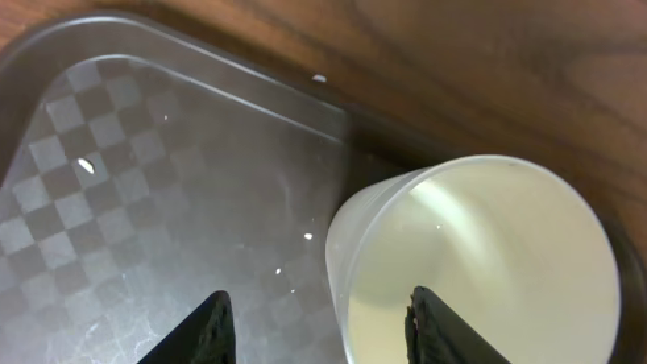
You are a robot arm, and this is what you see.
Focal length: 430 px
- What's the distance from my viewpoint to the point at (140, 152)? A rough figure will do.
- 18 cm
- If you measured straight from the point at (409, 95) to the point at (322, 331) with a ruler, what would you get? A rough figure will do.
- 11 cm
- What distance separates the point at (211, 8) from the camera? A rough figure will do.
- 18 cm
